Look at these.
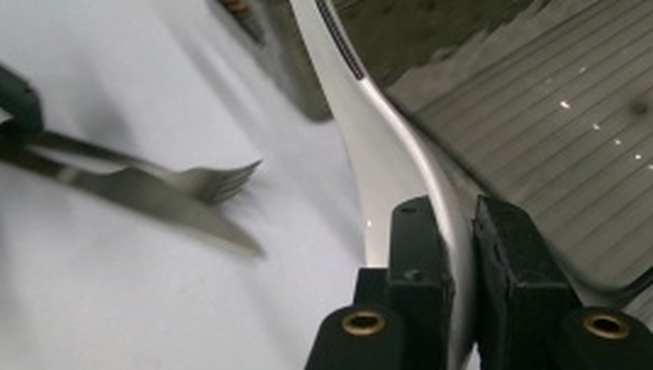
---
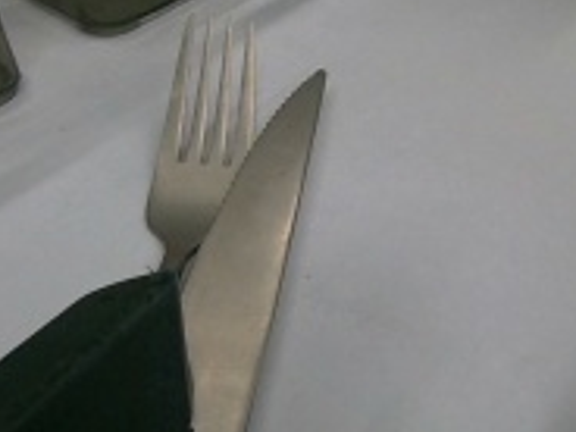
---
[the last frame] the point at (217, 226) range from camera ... 6.8 inches
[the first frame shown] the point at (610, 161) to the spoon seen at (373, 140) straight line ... 6.3 inches
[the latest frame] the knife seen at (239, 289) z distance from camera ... 6.3 inches
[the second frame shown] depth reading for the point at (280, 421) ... 5.6 inches
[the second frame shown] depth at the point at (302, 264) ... 6.6 inches
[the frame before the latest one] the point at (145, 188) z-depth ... 11.0 inches
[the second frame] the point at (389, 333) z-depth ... 6.1 inches
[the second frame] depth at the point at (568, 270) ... 6.5 inches
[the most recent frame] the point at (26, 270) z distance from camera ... 6.7 inches
